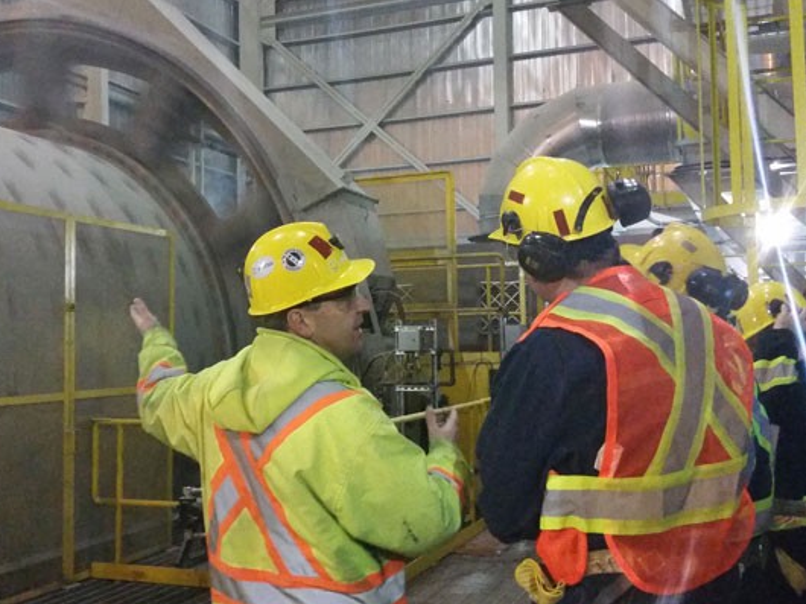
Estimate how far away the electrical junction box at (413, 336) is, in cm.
571.1
